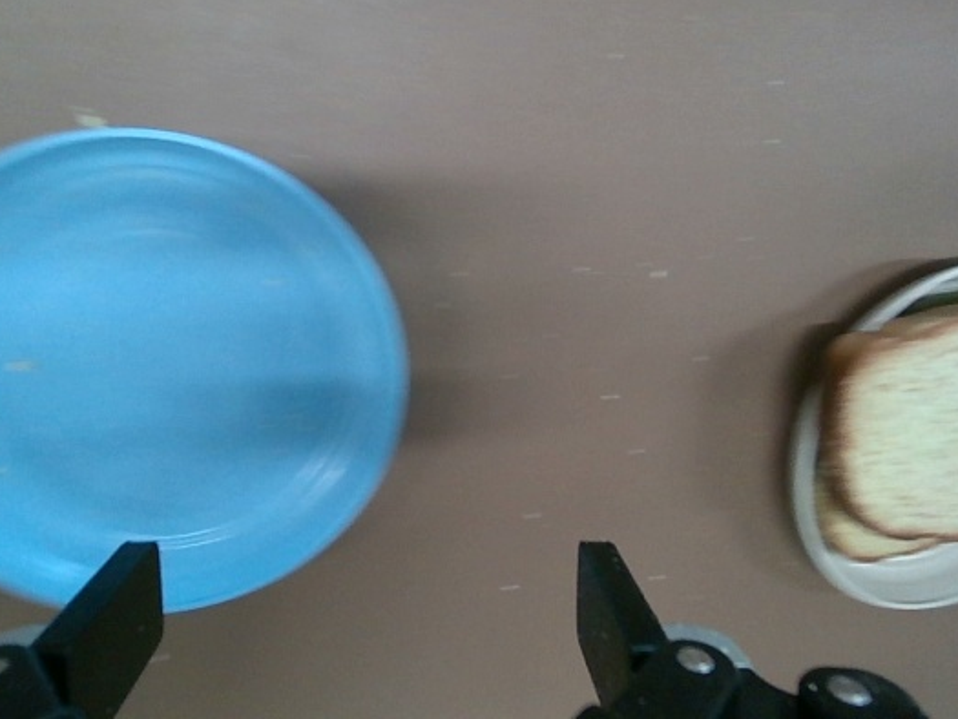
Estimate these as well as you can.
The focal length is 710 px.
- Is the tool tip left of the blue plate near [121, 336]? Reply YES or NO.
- NO
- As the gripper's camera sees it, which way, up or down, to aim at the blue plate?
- That's a move up.
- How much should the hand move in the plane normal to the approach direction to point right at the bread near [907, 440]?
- It's 0.243 m to the right and 0.024 m down.
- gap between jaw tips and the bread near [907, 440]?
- Around 0.295 m, I'd say.
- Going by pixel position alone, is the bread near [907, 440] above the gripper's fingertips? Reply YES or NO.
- YES.
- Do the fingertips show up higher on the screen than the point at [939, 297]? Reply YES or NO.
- NO.
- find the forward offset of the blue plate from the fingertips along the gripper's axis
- Roughly 0.126 m ahead of the tips.
